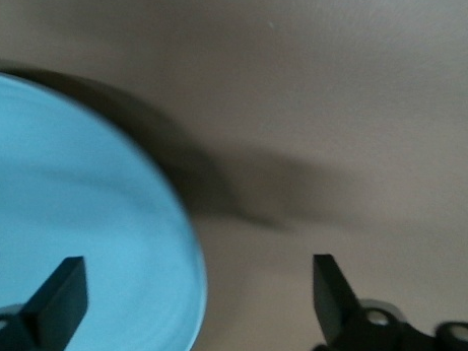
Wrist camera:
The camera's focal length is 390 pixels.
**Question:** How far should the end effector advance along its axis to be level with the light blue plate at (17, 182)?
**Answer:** 0.031 metres

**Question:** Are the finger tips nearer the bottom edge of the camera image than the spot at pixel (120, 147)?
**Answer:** yes

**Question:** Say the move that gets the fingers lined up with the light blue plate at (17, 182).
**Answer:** 0.091 metres to the left, 0.025 metres up

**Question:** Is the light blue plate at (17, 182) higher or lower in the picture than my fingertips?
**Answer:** higher

